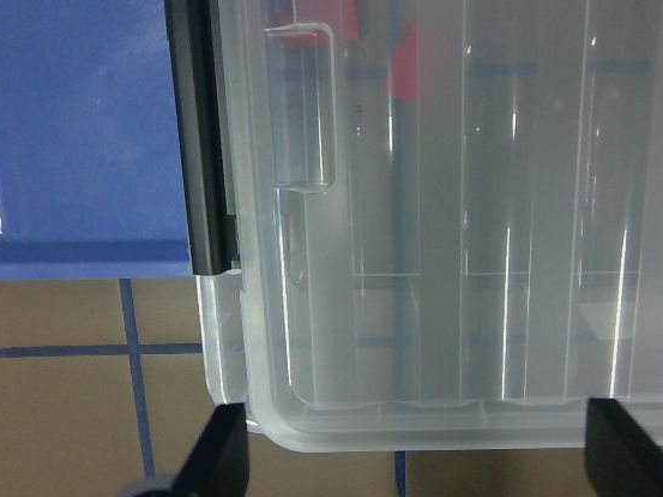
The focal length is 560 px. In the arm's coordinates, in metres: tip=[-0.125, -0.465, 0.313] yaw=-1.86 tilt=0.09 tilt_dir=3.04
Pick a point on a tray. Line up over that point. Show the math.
Tray: at (78, 103)
Spot straight below the gripper: (381, 209)
Gap right in the image ≈ -0.240 m
Gap up in the image ≈ 0.091 m
Image right, in the arm's axes = (cos(yaw), sin(yaw)) = (cos(-1.86), sin(-1.86)) = (-0.285, -0.958)
Image up, in the arm's axes = (-sin(yaw), cos(yaw)) = (0.958, -0.285)
Move = gap right * image right + gap up * image up = -0.240 * (-0.285, -0.958) + 0.091 * (0.958, -0.285) = (0.156, 0.204) m
New position = tip + move = (-0.125, -0.465) + (0.156, 0.204) = (0.031, -0.261) m
Distance to move = sqrt(0.156^2 + 0.204^2) = 0.257 m
Lined up to begin with (within 0.02 m)? 0.257 >= 0.02, so no
